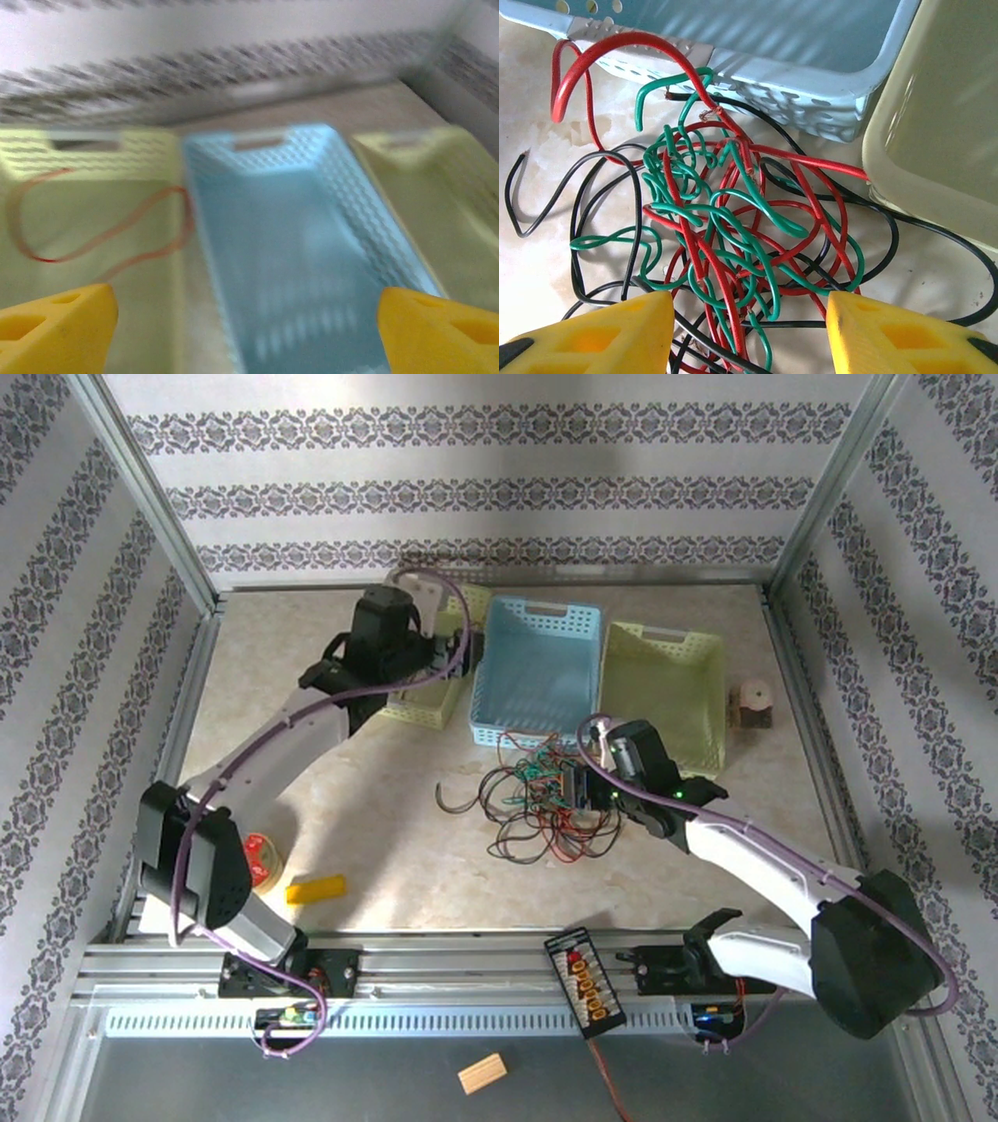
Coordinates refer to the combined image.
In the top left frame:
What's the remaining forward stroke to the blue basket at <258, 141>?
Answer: 0.328 m.
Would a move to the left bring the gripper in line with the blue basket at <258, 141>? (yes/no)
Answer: No.
